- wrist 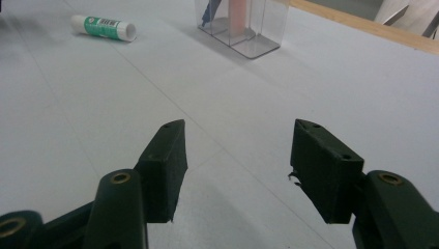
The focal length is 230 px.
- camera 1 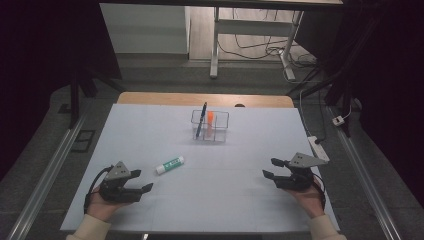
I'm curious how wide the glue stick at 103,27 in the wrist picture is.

Somewhere near 24 mm.

